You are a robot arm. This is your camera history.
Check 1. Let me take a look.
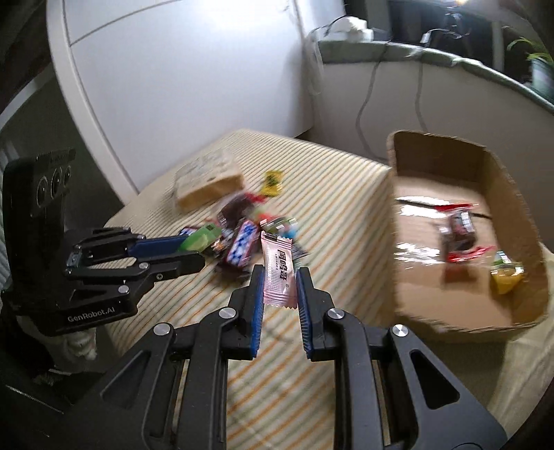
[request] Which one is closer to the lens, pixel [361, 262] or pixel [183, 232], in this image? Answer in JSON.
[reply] {"estimate": "pixel [361, 262]"}
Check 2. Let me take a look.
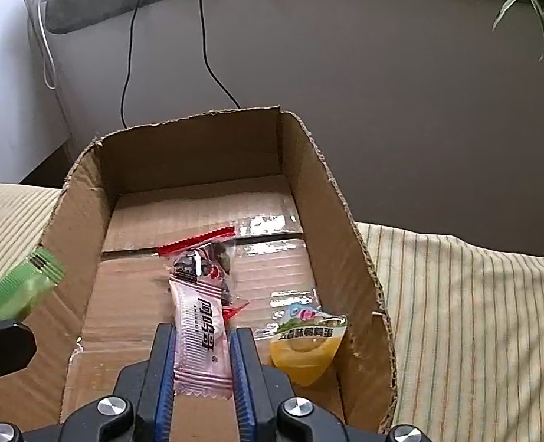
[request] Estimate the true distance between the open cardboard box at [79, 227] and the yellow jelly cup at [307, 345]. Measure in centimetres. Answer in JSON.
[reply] {"estimate_cm": 17.5}
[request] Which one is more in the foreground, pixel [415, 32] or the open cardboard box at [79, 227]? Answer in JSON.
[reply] {"estimate": "open cardboard box at [79, 227]"}
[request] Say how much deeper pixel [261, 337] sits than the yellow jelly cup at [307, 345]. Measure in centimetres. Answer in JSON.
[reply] {"estimate_cm": 2.8}
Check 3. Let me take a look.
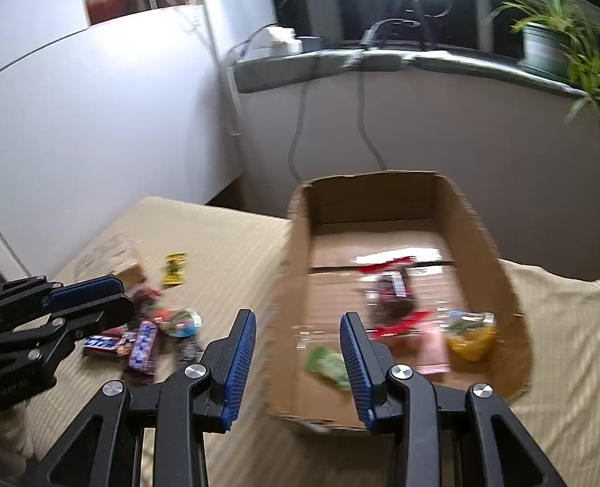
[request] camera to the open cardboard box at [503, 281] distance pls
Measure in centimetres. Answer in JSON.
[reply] {"estimate_cm": 17.2}
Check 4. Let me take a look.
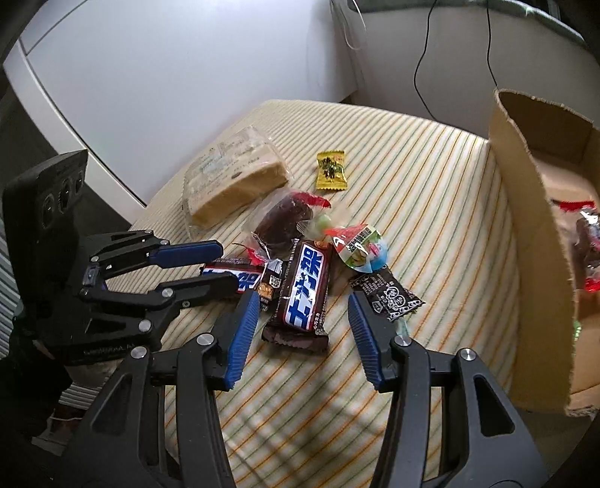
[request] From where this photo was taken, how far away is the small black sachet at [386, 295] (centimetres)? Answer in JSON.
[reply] {"estimate_cm": 12.4}
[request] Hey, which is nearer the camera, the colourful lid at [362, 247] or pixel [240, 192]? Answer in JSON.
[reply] {"estimate": "colourful lid at [362, 247]"}
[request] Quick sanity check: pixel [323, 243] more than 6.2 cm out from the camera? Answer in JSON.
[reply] {"estimate": true}
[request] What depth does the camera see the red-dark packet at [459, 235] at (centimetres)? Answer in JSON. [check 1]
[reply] {"estimate_cm": 15.2}
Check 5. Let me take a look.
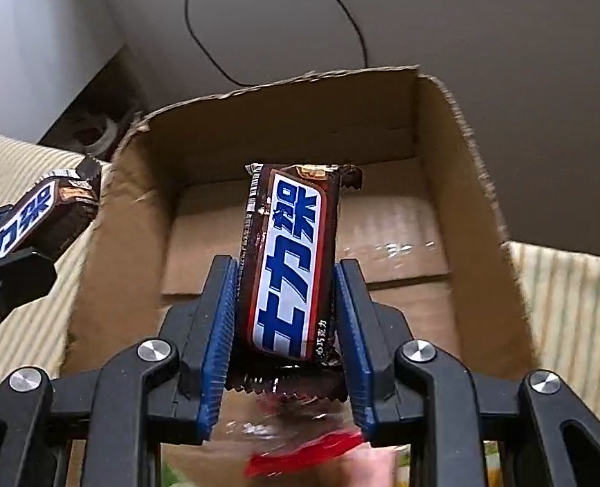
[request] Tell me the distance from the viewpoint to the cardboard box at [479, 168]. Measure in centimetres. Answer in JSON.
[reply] {"estimate_cm": 16.1}
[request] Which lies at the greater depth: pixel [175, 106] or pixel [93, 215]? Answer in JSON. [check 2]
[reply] {"estimate": "pixel [175, 106]"}
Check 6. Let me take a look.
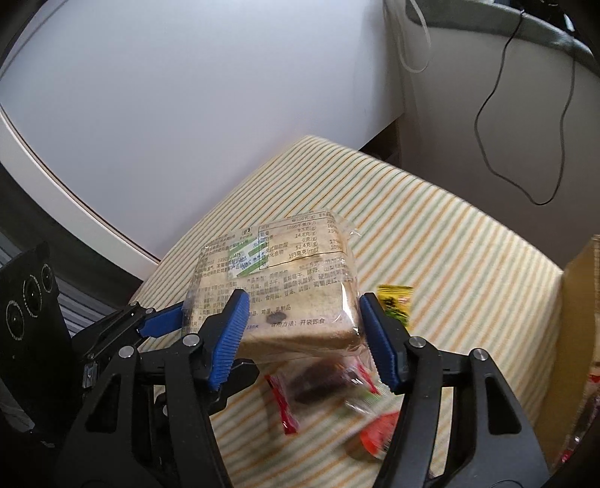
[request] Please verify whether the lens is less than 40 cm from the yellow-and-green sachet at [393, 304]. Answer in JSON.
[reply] {"estimate": true}
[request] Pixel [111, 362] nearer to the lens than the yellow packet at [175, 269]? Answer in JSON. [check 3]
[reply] {"estimate": true}
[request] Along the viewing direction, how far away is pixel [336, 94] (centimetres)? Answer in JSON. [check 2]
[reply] {"estimate_cm": 51.3}
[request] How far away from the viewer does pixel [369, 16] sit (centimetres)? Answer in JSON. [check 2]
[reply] {"estimate_cm": 42.5}
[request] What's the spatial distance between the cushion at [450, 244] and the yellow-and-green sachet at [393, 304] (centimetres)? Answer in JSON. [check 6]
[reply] {"estimate_cm": 7.6}
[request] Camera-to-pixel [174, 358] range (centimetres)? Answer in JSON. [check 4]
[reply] {"estimate_cm": 6.4}
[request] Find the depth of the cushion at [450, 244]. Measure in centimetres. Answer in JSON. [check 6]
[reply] {"estimate_cm": 17.1}
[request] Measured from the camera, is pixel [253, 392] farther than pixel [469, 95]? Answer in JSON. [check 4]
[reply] {"estimate": false}
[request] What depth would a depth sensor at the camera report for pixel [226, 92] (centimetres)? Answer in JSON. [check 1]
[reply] {"estimate_cm": 45.4}
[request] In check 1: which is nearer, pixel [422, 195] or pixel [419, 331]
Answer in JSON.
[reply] {"estimate": "pixel [419, 331]"}
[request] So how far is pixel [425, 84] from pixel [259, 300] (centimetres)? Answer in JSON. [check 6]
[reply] {"estimate_cm": 52.5}
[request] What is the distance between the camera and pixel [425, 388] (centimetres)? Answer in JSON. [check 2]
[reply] {"estimate_cm": 17.7}
